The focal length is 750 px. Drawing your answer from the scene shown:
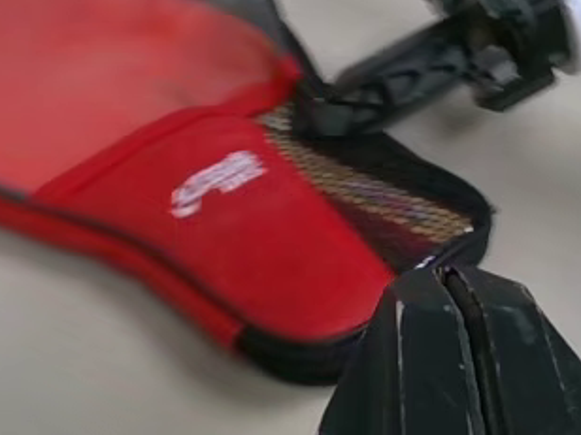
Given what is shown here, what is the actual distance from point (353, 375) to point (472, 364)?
0.52 inches

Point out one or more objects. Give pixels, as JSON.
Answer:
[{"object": "table tennis paddle", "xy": [63, 57]}]

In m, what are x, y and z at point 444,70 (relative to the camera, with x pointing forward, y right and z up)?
(0.286, 0.060, 0.057)

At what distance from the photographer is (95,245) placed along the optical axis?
0.249m

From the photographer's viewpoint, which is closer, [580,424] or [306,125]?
[580,424]

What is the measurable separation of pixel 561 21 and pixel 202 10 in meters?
0.161

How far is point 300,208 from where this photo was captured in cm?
25.4

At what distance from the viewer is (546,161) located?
30.2 cm

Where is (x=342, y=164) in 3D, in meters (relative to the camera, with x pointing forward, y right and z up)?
(0.290, 0.021, 0.021)

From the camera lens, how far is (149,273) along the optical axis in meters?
0.240

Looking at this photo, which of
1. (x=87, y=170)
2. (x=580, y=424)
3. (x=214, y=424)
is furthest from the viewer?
(x=87, y=170)

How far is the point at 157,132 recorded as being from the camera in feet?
0.919

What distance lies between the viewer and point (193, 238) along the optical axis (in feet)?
0.797

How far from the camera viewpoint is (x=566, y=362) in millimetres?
69

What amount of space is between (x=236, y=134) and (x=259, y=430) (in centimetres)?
11.0

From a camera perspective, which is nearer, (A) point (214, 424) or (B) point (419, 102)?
(A) point (214, 424)

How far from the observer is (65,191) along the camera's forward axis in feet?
0.857

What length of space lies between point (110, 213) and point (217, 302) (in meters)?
0.051
